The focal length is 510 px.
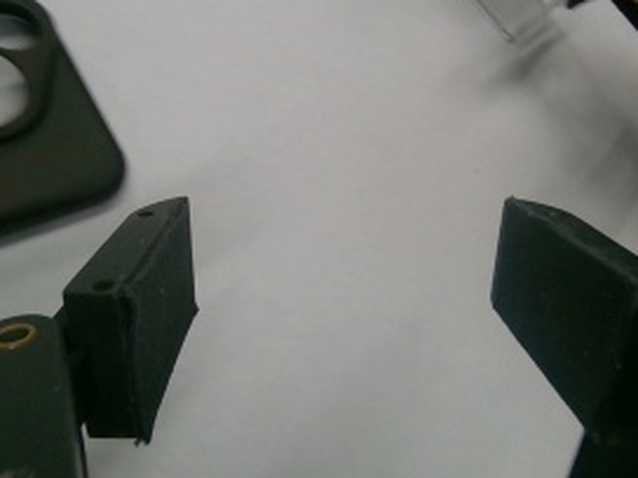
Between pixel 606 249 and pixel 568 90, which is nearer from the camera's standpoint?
pixel 606 249

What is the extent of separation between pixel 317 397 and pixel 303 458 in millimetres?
20

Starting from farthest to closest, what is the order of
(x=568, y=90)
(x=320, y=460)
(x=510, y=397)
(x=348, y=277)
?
(x=568, y=90) > (x=510, y=397) > (x=348, y=277) > (x=320, y=460)

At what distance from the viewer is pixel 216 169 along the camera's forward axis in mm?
185

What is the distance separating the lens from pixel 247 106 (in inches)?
8.04

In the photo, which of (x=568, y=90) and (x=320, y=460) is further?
(x=568, y=90)

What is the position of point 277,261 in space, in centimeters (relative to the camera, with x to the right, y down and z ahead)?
(-1.5, 0.8, 18.4)

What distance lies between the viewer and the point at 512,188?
0.28m

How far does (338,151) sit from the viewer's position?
222mm

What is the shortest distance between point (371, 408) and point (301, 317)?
0.04 m

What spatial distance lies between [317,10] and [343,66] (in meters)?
0.03

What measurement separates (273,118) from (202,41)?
0.04m

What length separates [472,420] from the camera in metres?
0.20

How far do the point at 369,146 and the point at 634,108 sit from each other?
0.991 feet

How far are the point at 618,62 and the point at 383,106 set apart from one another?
0.30 metres

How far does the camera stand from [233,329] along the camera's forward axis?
0.17m

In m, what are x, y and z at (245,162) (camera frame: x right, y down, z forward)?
(-0.028, -0.029, 0.193)

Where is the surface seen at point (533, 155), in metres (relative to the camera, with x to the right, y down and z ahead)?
(0.127, -0.050, 0.308)

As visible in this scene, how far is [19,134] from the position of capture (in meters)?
0.14

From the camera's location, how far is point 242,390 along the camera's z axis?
0.16m

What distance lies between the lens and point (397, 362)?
195 mm

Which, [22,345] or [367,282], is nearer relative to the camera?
[22,345]

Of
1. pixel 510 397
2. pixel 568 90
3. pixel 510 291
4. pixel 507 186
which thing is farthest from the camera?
pixel 568 90
